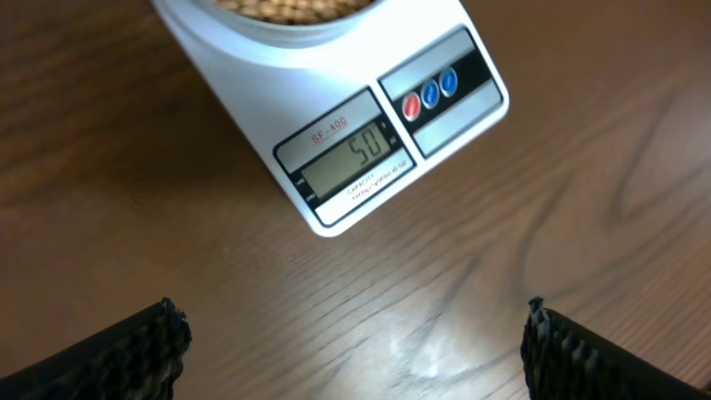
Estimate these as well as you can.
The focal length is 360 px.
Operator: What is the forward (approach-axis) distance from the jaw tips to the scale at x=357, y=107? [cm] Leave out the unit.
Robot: 13.9
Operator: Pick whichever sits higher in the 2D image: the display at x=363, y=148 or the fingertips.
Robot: the display at x=363, y=148
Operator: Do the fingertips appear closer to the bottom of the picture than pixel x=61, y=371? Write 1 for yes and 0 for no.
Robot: 0
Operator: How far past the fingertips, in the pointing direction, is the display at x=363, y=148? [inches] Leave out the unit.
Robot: 5.2
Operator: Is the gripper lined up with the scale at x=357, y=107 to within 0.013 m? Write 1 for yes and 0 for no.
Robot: 0
